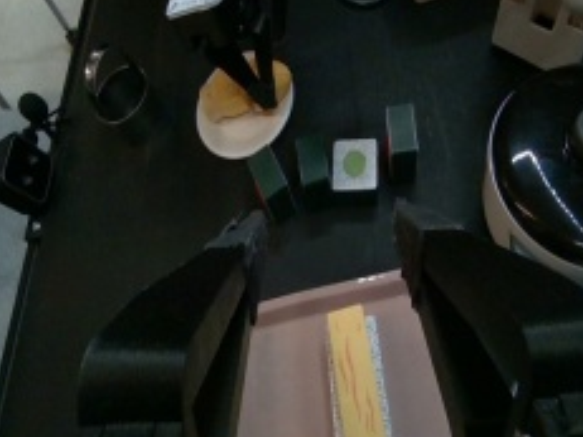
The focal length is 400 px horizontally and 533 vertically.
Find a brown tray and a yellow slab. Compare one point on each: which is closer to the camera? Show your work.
Brown tray: at (278, 397), depth ≈ 28.6 cm
Yellow slab: at (362, 390), depth ≈ 24.6 cm
Compare the depths: 24.6 < 28.6
Closer to the camera: yellow slab
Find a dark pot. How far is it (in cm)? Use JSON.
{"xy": [581, 145], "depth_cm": 23.5}
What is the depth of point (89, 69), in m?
0.360
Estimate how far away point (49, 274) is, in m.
0.362
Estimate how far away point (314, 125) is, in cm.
37.8
